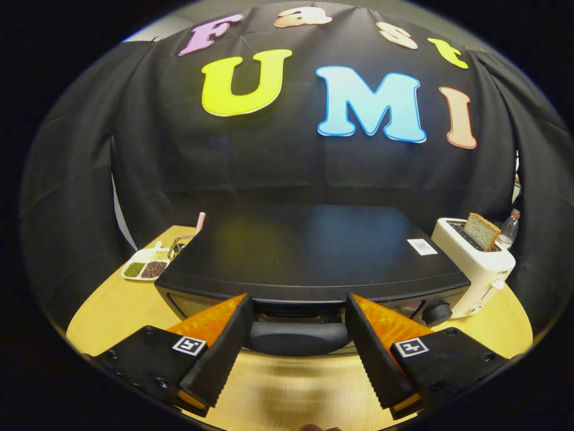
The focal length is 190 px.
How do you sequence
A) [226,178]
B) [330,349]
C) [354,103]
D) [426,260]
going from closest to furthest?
1. [330,349]
2. [426,260]
3. [354,103]
4. [226,178]

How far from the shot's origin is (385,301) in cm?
12.5

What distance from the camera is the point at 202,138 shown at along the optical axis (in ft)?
1.84

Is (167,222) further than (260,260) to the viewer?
Yes

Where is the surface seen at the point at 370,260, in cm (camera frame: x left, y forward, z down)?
(-8.3, 17.6, 5.2)

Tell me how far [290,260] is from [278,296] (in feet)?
0.17

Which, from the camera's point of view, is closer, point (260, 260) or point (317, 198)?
point (260, 260)

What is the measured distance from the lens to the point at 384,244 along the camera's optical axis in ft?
0.67

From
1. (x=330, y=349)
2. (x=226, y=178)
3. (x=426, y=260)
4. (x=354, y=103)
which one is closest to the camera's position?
(x=330, y=349)

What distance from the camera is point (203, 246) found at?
0.21 m

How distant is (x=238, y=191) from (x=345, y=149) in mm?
373

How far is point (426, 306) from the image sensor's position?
0.423 feet

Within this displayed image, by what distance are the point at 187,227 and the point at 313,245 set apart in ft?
2.08

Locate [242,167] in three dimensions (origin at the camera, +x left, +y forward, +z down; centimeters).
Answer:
(14.4, 58.7, -17.5)

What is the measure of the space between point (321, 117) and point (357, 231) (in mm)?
449

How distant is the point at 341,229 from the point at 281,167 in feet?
1.29

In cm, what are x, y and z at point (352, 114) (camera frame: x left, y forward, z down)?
(-19.0, 48.5, -35.7)

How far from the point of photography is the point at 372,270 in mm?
162

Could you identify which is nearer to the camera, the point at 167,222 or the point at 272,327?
the point at 272,327

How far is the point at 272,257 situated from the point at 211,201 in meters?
0.53

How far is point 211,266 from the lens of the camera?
17.4cm

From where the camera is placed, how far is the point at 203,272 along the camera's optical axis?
166mm

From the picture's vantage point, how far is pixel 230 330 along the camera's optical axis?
0.285ft
